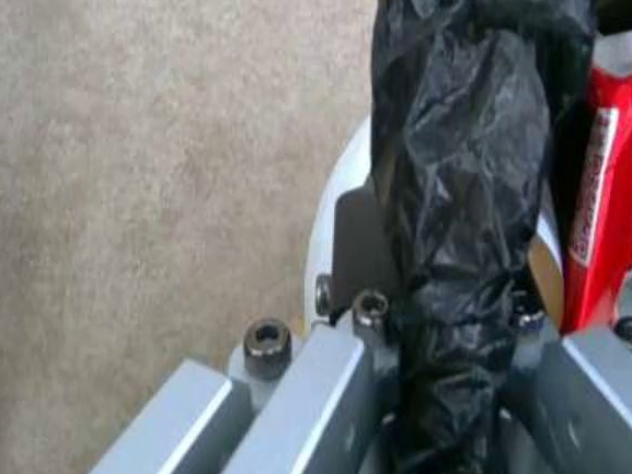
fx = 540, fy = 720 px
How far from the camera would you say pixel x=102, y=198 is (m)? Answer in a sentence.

Measured from the camera, pixel x=102, y=198 is 0.485m away.

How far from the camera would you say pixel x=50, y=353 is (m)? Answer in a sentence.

Measured from the camera, pixel x=50, y=353 is 0.452m away.

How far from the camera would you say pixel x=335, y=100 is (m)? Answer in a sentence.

Measured from the camera, pixel x=335, y=100 is 0.556m away.

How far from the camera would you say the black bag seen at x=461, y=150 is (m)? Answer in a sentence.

Measured from the camera, the black bag seen at x=461, y=150 is 0.099m away.

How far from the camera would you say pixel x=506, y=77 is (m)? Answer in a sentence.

Measured from the camera, pixel x=506, y=77 is 0.101m away.

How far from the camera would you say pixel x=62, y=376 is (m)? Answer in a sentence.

Measured from the camera, pixel x=62, y=376 is 0.451m away.

